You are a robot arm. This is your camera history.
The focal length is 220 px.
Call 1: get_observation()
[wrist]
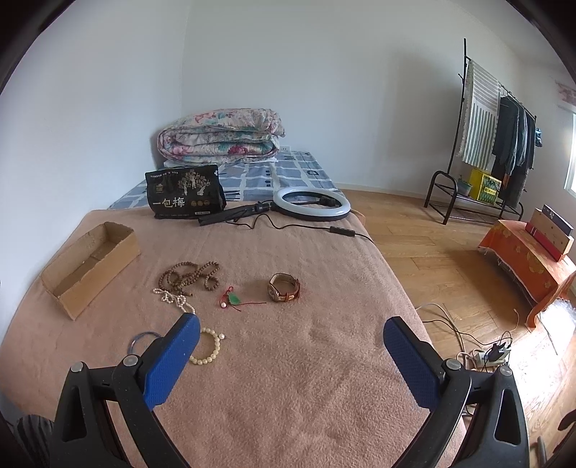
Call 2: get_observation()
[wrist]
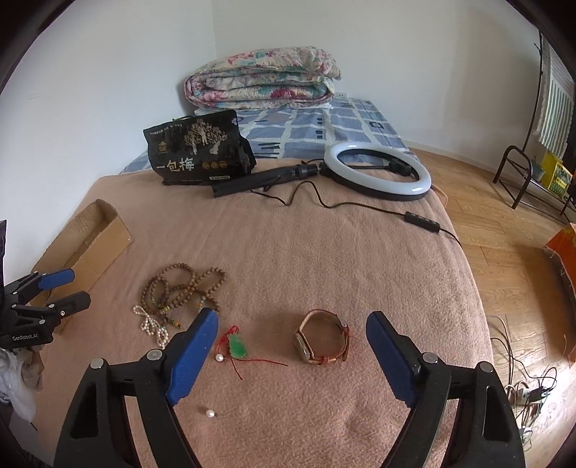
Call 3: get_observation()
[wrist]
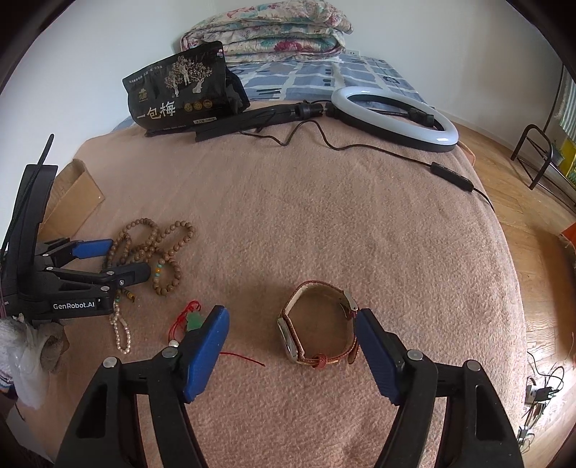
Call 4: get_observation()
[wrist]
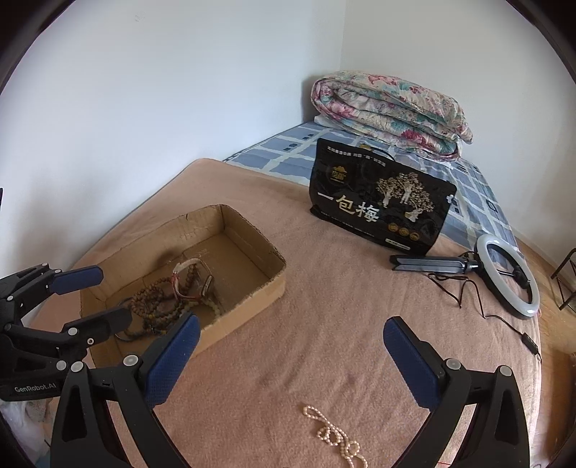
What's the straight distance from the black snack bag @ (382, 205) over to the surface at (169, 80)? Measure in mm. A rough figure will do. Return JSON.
{"estimate_mm": 516}
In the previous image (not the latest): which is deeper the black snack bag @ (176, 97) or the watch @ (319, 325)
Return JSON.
{"estimate": "black snack bag"}
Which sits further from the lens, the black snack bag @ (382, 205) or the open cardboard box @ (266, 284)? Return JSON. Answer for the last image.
{"estimate": "black snack bag"}
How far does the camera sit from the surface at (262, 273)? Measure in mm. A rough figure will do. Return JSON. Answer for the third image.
{"estimate_mm": 177}
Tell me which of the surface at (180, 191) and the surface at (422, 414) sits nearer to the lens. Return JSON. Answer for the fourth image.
{"estimate": "surface at (422, 414)"}
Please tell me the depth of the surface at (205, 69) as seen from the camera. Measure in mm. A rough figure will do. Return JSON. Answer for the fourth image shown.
{"estimate_mm": 390}
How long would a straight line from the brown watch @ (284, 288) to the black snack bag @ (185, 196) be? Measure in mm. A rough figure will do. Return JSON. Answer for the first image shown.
{"estimate_mm": 394}
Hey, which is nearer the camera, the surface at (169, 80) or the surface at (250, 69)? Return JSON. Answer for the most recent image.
{"estimate": "surface at (169, 80)"}
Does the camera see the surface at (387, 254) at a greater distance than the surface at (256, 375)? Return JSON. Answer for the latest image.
{"estimate": true}
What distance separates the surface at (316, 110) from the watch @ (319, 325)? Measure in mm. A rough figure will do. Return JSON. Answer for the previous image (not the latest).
{"estimate_mm": 326}
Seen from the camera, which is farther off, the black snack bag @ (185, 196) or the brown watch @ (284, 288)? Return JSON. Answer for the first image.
{"estimate": "black snack bag"}
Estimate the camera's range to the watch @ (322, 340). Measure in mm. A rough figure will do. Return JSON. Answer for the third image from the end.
{"estimate_mm": 223}
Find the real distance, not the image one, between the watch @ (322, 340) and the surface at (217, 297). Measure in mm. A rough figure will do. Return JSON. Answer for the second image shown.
{"estimate_mm": 137}
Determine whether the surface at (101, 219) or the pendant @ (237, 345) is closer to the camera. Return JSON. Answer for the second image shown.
{"estimate": "pendant @ (237, 345)"}
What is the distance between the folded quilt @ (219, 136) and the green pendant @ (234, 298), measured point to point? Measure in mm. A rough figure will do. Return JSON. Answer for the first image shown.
{"estimate_mm": 1064}
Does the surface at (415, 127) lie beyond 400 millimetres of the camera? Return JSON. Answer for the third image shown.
{"estimate": false}
